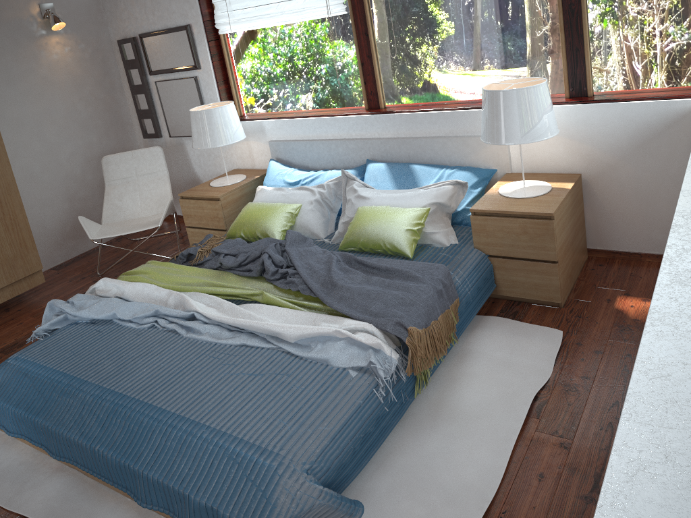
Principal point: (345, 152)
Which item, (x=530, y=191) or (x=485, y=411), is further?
(x=530, y=191)

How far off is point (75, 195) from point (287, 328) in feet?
10.8

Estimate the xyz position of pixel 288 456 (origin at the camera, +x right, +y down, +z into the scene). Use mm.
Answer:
(-180, 962, 1862)

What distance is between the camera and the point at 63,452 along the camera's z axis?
2.34 metres

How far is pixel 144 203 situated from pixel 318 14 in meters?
2.12

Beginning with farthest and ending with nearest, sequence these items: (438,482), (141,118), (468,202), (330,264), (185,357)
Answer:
(141,118)
(468,202)
(330,264)
(185,357)
(438,482)

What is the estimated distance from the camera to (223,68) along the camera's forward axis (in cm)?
477

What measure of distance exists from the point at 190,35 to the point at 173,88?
0.53 meters

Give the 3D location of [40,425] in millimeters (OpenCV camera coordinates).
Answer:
(-1245, 1119, 2405)

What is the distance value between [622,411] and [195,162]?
450 centimetres

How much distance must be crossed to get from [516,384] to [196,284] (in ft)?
5.38

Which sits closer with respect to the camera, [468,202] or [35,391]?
[35,391]

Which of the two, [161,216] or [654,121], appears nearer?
[654,121]

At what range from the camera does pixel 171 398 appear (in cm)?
226

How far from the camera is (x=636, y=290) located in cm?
300

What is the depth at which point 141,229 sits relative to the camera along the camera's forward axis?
14.2 ft

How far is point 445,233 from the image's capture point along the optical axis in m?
3.24

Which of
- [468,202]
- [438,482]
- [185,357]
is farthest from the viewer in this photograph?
[468,202]

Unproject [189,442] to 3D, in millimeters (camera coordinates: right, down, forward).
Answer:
(-535, 1000, 2026)

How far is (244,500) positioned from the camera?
1.80m

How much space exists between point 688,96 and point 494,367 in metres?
1.67

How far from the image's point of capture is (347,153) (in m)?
4.15

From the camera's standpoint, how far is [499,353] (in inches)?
105
